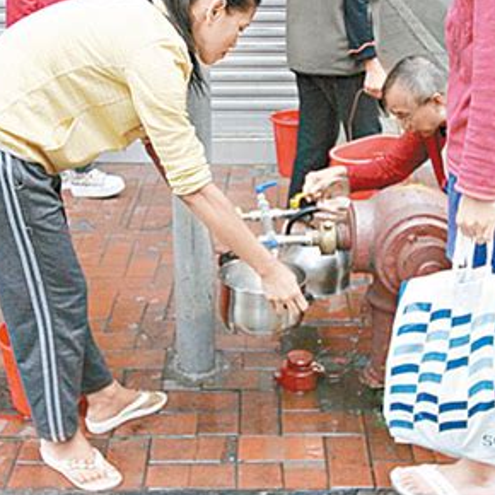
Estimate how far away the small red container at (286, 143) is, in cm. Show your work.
Edges: (284, 109), (284, 178)
True size ≈ 38.3 cm
Size in pixels = 178 - 109 = 69 px
Focal length ≈ 950 px
Distance from the camera = focal length × true size / size in pixels = 950 × 38.3 / 69 = 527.3 cm
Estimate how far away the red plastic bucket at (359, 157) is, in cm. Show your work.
Edges: (331, 150), (392, 149)
True size ≈ 24.3 cm
Size in pixels = √((392 - 331)² + (150 - 149)²) = 61 px
Distance from the camera = focal length × true size / size in pixels = 950 × 24.3 / 61 = 378.4 cm
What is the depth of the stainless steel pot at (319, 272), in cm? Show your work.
Edges: (281, 256), (348, 256)
True size ≈ 22.0 cm
Size in pixels = 348 - 281 = 67 px
Distance from the camera = focal length × true size / size in pixels = 950 × 22.0 / 67 = 311.9 cm
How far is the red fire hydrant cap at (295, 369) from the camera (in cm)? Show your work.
Edges: (276, 374), (322, 374)
True size ≈ 16.7 cm
Size in pixels = 322 - 276 = 46 px
Distance from the camera = focal length × true size / size in pixels = 950 × 16.7 / 46 = 344.9 cm
